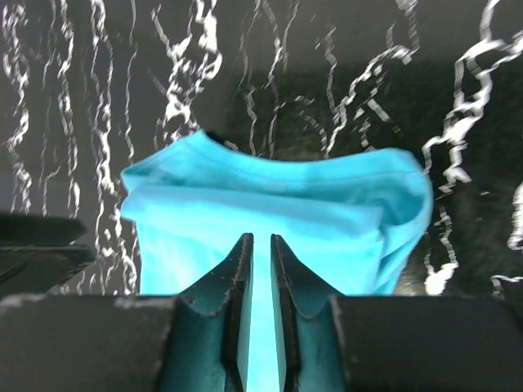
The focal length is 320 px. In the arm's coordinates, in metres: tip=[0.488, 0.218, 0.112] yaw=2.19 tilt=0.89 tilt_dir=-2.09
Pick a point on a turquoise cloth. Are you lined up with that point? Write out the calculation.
Turquoise cloth: pixel (351, 214)
Spot straight below the gripper: (303, 223)
Offset right in the image ≈ 0.028 m
Offset up in the image ≈ 0.007 m
Image right, in the arm's axes = (cos(yaw), sin(yaw)) = (cos(2.19), sin(2.19)) = (-0.580, 0.814)
Image up, in the arm's axes = (-sin(yaw), cos(yaw)) = (-0.814, -0.580)
Move = offset right × image right + offset up × image up = 0.028 × (-0.580, 0.814) + 0.007 × (-0.814, -0.580) = (-0.022, 0.019) m
New position = tip + move = (0.488, 0.218) + (-0.022, 0.019) = (0.466, 0.237) m
Length of the move = √((-0.022)² + 0.019²) = 0.029 m
Lined up (within 0.02 m)? 0.029 ≥ 0.02, so no
